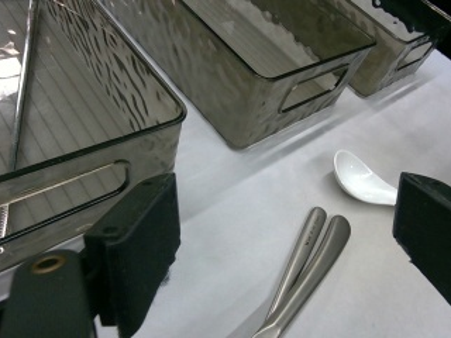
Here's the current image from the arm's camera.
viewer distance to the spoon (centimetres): 27.1
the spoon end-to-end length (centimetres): 6.3
